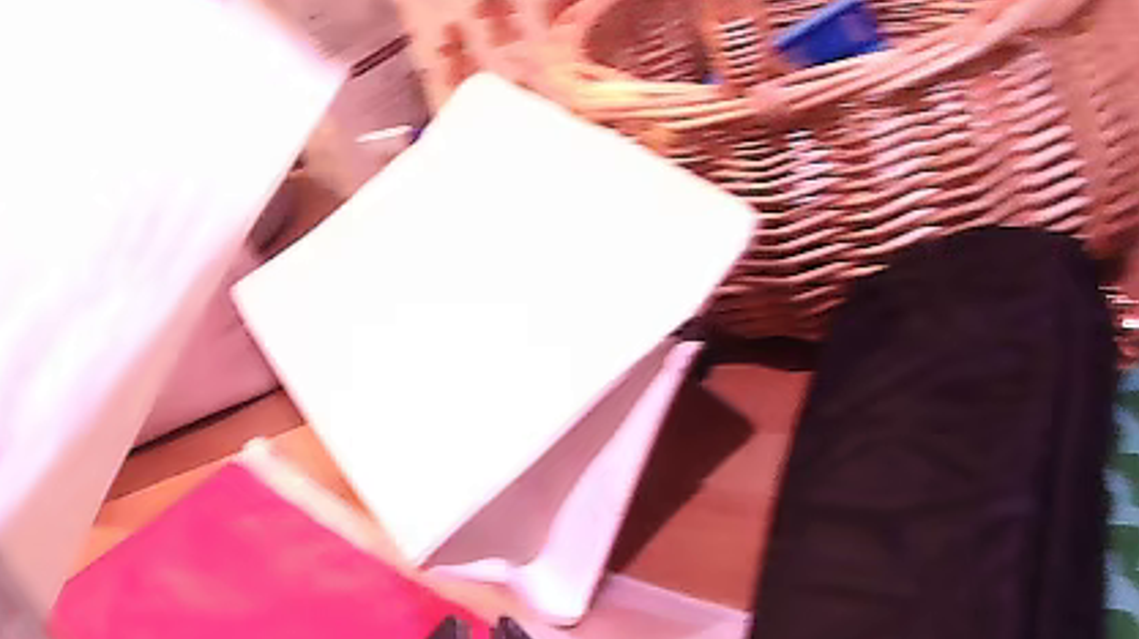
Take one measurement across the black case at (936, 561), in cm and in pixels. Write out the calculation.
Physical span ≈ 8.2 cm
Endpoints: (768, 546), (1102, 576)
Apparent span = √((1102 − 768)² + (576 − 546)²) = 335 px
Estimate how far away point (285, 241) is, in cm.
70.6
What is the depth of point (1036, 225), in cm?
38.4
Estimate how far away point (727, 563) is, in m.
0.405
